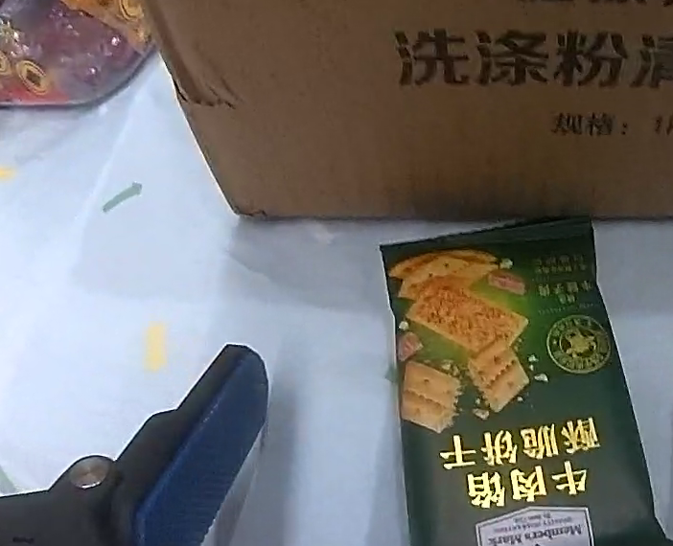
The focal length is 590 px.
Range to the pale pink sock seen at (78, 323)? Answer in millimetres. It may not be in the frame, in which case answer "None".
None
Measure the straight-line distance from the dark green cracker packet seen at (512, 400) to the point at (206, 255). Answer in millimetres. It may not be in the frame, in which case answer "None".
92 mm.
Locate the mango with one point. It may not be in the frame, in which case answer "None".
None
